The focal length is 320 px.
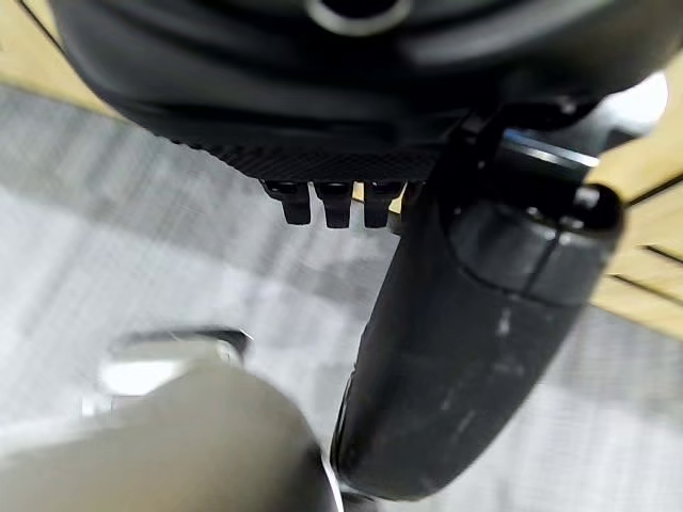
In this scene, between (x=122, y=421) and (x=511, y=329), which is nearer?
(x=511, y=329)

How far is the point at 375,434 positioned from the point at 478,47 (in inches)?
2.90

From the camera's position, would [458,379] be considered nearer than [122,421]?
Yes

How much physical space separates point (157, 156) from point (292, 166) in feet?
2.377

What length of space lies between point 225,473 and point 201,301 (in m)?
0.548

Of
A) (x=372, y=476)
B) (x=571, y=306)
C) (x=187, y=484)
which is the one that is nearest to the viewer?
(x=571, y=306)

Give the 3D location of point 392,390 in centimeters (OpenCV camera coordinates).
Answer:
(0.7, 2.4, 6.6)

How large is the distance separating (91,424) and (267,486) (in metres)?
0.071

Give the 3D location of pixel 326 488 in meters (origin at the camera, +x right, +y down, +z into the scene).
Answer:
(-0.013, 0.087, 0.130)

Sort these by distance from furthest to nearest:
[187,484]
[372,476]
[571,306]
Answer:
[187,484] > [372,476] > [571,306]

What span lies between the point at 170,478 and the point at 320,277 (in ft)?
1.704

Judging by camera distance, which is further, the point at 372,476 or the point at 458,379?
the point at 372,476

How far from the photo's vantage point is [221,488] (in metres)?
0.105

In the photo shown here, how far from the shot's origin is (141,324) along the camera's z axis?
588 millimetres

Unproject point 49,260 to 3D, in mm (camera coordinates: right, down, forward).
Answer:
(-585, -18, 606)

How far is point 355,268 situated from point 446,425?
564 mm

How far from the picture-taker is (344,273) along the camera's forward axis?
62.5 centimetres

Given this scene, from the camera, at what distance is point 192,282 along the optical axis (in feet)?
1.989

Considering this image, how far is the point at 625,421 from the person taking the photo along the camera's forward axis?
25.34 inches

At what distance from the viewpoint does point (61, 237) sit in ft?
2.016

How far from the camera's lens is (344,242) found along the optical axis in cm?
63.6

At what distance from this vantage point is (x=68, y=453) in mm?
104

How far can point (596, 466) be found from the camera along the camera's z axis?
0.622 m
